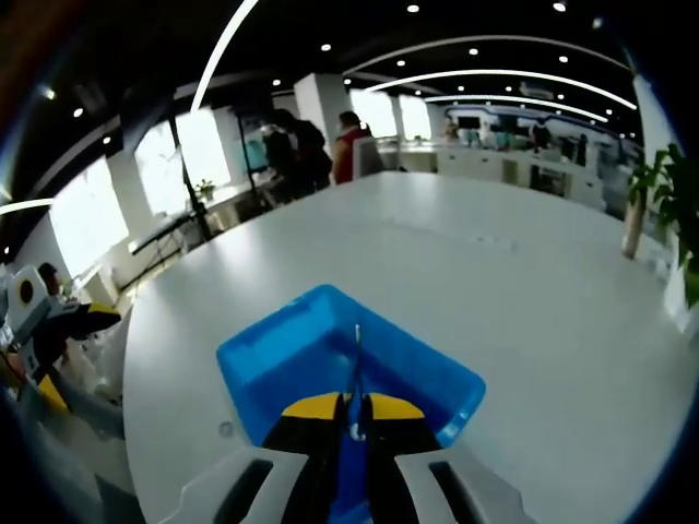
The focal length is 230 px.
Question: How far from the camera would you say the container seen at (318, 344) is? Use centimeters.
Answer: 22.8 centimeters.

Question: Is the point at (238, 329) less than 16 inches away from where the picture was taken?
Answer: Yes.

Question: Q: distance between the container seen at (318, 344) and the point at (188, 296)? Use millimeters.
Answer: 323 millimeters.

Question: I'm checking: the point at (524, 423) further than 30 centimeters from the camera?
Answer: No.

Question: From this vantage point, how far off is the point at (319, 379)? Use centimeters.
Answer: 19.3 centimeters.

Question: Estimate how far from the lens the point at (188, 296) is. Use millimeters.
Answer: 371 millimeters.

